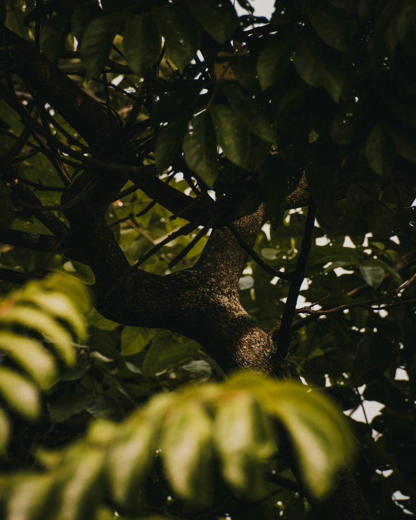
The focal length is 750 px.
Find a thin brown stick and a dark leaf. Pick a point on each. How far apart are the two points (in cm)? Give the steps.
Thin brown stick: at (295, 284), depth ≈ 175.0 cm
Dark leaf: at (201, 149), depth ≈ 134.8 cm
Gap across the image ≈ 33.6 cm
Depth gap = 175.0 − 134.8 = 40.2 cm
Straight-line distance = √(gap across the image² + depth gap²) = √(33.6² + 40.2²) = 52.4 cm
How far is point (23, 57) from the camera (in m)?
1.66
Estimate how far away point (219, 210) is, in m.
1.65
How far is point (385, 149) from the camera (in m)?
1.40
